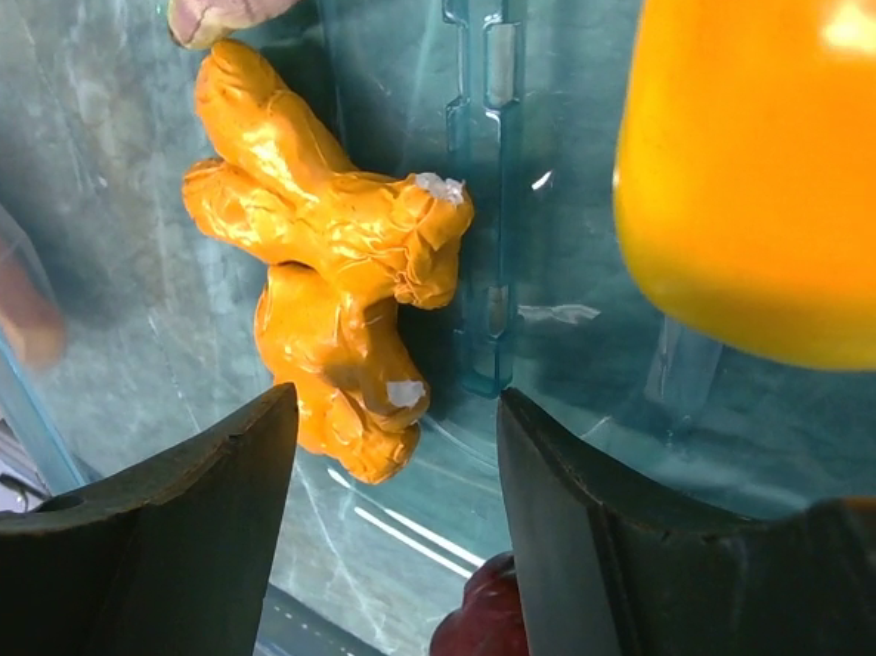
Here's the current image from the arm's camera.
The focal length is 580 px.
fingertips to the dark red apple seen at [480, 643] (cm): 6
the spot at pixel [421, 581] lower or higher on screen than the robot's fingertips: lower
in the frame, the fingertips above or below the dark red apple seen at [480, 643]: above
